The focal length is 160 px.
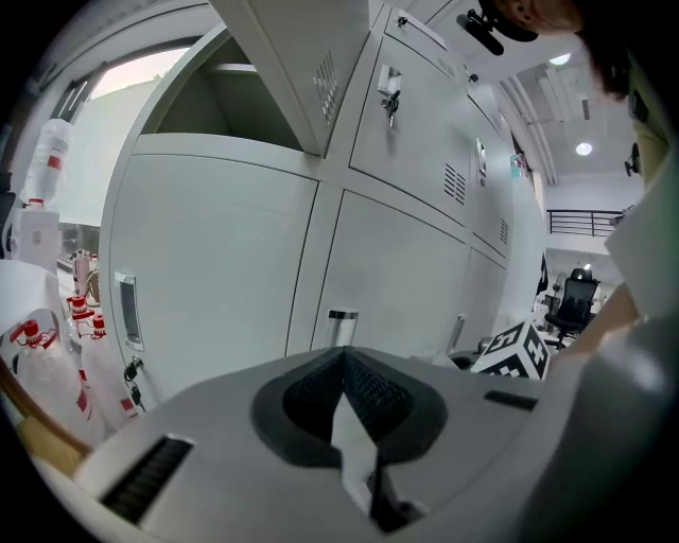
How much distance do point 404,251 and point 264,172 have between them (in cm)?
20.4

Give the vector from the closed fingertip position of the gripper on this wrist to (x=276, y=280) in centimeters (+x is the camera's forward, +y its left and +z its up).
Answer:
(5.7, 7.9, 4.3)

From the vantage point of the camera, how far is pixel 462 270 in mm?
276

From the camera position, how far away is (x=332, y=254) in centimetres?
18.5

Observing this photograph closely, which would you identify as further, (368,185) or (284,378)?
(368,185)

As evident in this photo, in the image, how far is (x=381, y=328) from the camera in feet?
0.736

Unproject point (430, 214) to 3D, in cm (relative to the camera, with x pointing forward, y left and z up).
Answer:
(22.8, -14.1, 9.0)

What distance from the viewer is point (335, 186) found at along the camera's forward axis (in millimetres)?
175

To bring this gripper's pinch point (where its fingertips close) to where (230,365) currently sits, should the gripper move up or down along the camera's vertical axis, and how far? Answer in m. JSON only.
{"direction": "down", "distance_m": 0.064}

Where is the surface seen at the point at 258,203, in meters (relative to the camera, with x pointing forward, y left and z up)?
(0.150, 0.088, 0.072)

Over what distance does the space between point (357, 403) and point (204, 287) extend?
0.593 feet

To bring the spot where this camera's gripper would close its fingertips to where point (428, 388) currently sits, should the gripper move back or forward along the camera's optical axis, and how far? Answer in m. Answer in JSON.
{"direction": "back", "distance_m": 0.054}

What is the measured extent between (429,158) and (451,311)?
0.947ft

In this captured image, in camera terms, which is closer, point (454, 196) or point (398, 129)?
point (398, 129)

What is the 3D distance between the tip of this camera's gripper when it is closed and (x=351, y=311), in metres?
0.094

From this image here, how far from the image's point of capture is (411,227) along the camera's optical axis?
218 mm

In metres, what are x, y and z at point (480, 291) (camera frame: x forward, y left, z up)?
(0.319, -0.339, -0.049)

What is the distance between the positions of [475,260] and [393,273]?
23.9 cm

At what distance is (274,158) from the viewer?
0.484ft

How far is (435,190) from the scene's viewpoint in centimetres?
22.7

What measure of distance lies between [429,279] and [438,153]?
9.02 inches

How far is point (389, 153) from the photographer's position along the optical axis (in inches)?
7.54

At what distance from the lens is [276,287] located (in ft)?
0.552

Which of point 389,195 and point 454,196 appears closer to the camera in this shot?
point 389,195

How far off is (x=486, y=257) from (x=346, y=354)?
0.421m

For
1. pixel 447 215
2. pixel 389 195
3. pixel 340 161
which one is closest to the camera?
pixel 340 161

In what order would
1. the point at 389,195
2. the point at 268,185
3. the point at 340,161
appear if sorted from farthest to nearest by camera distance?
1. the point at 389,195
2. the point at 340,161
3. the point at 268,185
